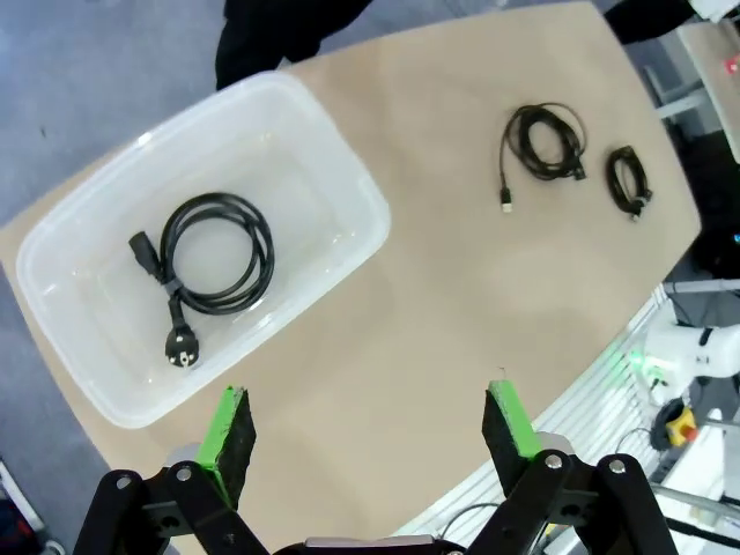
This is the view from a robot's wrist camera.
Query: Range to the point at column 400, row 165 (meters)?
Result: 0.532 meters.
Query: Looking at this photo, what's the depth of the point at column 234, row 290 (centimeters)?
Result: 43.0 centimeters.
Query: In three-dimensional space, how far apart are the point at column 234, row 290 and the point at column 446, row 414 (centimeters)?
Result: 31.5 centimeters.
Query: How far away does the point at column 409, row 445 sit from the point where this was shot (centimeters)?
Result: 51.7 centimeters.
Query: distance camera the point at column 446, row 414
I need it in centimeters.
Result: 53.5 centimeters.
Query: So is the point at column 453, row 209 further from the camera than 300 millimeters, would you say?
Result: Yes.
